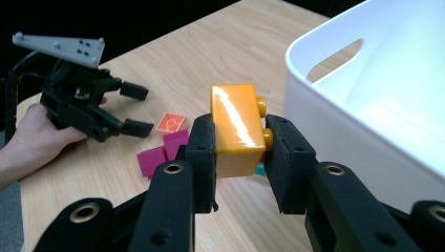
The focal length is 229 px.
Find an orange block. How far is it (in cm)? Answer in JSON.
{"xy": [236, 128], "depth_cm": 9.9}
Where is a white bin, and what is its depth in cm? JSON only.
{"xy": [378, 83], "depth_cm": 27.6}
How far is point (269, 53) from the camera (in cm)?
41.8
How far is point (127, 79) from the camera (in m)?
0.43
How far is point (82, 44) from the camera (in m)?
0.26
